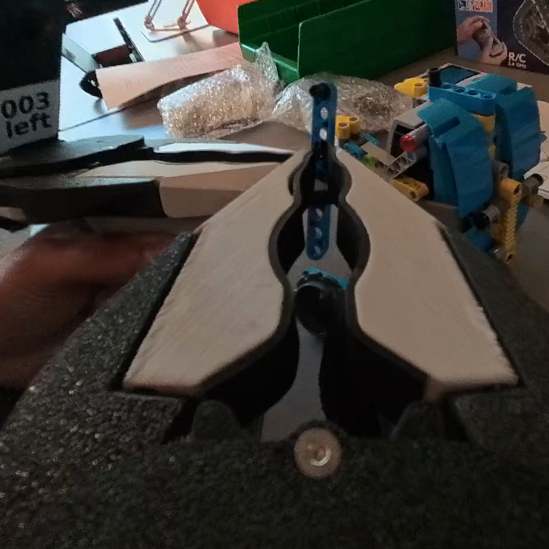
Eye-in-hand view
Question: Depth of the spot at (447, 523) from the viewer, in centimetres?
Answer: Its depth is about 5.0 centimetres.

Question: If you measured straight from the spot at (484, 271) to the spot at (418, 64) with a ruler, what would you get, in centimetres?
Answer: They're about 53.0 centimetres apart.

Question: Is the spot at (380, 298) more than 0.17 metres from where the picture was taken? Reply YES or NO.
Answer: NO

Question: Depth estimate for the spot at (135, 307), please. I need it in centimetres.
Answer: Around 8.3 centimetres.

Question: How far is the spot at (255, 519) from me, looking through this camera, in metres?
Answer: It's 0.053 metres away.

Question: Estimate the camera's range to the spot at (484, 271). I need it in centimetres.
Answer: It's 8.0 centimetres away.

